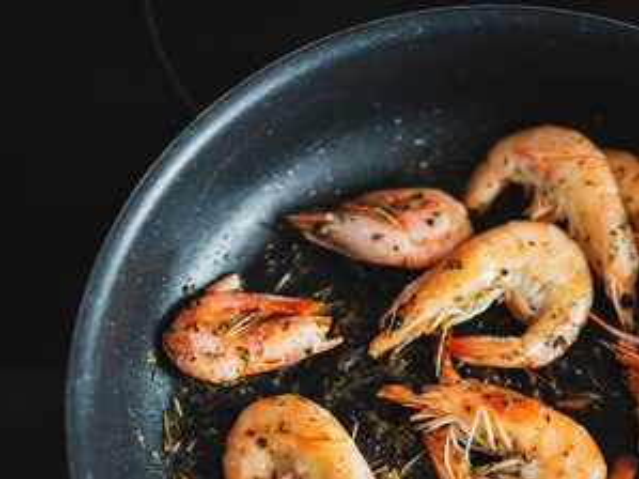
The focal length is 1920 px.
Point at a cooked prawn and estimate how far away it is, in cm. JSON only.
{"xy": [490, 281], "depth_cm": 64.6}
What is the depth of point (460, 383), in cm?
63.8
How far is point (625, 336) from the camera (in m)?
0.644
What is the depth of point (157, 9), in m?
0.679
